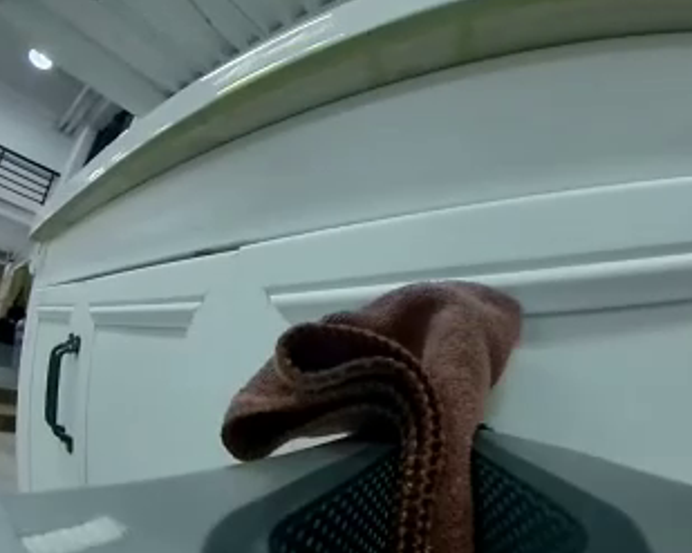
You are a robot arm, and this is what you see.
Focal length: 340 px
What's the distance from my viewpoint to the cloth at x=404, y=444 (millimeters)? 92
Estimate the distance from the camera to the surface at x=484, y=489. I need it in millimeters. 84
what is distance of the surface at x=664, y=312 to the camera
I need it in millimeters. 88
Is it more than 160mm from the camera to the surface at x=249, y=298? Write 1 for yes and 0 for no. 1
